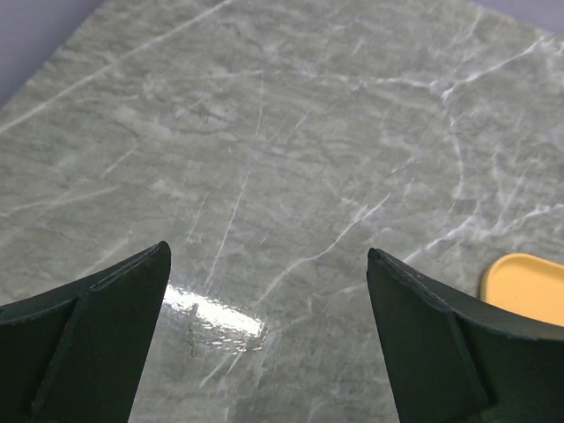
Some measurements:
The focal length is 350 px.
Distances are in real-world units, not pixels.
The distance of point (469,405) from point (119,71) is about 0.310 metres.
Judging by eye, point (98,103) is 0.263 metres from the camera.
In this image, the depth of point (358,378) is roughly 0.211 metres.
